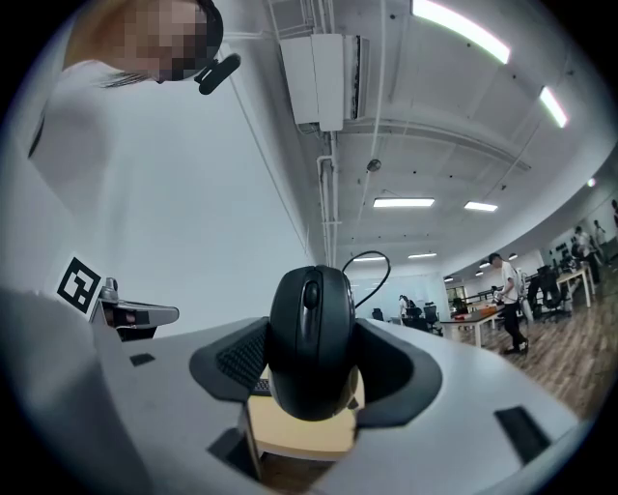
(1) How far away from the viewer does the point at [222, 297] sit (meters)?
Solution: About 0.587 meters
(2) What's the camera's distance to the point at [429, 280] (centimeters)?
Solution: About 475.0 centimeters
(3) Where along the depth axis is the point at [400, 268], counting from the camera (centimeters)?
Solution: About 525.8 centimeters
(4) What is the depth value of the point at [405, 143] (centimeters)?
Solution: About 194.0 centimeters
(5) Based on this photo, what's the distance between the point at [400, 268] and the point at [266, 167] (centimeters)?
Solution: About 592.1 centimeters
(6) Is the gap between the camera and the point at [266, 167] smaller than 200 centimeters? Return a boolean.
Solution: True
